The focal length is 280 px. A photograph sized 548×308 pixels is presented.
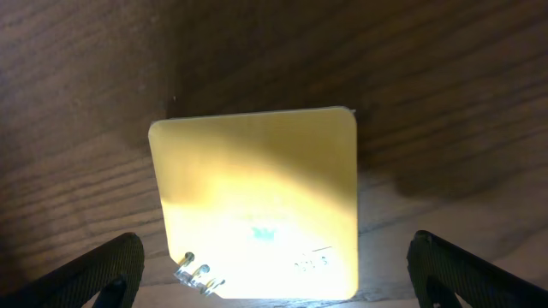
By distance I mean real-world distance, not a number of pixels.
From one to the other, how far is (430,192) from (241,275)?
0.086 m

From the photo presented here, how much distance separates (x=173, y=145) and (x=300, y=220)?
5.7 cm

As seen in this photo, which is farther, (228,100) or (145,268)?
(145,268)

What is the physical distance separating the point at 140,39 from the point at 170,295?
0.124 m

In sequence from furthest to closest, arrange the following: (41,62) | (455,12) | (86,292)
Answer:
(41,62), (455,12), (86,292)

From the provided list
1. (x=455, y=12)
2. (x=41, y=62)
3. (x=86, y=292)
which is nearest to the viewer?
(x=86, y=292)

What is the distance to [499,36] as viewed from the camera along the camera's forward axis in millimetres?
96

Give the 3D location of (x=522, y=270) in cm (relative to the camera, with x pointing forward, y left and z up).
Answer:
(11.4, -10.4, -4.9)

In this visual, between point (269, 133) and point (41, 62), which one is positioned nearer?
point (269, 133)

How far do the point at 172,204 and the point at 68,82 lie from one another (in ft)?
0.240

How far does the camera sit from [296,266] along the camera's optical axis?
0.113 metres

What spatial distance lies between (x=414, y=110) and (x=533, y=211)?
0.062 m

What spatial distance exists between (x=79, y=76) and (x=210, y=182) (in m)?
0.077

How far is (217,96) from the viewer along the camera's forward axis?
11.5cm

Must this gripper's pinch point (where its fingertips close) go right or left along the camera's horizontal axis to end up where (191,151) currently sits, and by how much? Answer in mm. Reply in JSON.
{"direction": "left", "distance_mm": 30}

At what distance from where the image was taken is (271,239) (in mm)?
110

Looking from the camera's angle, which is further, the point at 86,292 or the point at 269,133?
the point at 269,133

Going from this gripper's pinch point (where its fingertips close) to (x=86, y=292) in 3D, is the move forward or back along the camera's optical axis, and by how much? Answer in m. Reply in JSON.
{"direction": "back", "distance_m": 0.024}

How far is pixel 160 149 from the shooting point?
0.108 meters

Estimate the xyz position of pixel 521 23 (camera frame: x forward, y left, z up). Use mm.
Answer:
(94, -86, 44)

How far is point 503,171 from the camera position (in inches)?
4.18

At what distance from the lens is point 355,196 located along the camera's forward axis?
0.103 m

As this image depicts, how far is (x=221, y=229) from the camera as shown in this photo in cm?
11.2

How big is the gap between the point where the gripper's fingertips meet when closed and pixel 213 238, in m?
0.031

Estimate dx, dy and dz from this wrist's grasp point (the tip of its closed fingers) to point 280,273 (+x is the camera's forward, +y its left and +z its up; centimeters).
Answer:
(2.0, -0.4, -1.5)

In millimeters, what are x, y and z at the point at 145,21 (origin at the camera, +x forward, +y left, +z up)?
(112, 51, 53)

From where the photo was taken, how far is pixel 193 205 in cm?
11.2
